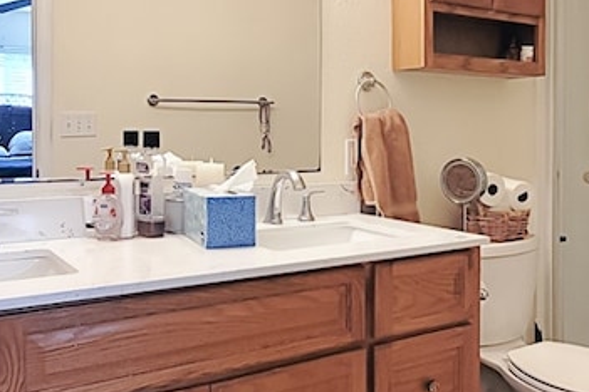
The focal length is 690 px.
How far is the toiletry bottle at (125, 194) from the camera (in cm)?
167.8
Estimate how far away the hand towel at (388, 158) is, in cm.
214.1
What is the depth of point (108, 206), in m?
1.647
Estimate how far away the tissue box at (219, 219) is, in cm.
157.6
